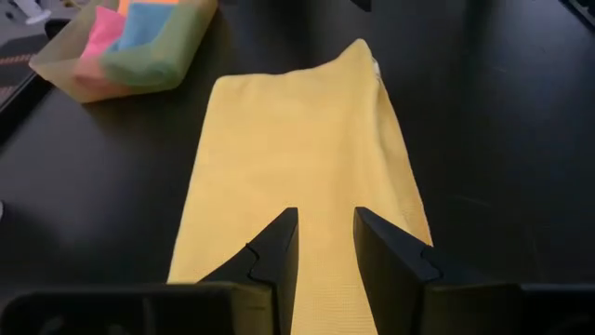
Operator: For the yellow cloth @ (302, 145), what's the left/right correction for the gripper? Measure in mm.
Robot: 8 millimetres to the left
Operator: How much approach distance remains between the fingertips and the yellow cloth @ (302, 145)? Measure in mm.
Robot: approximately 172 millimetres
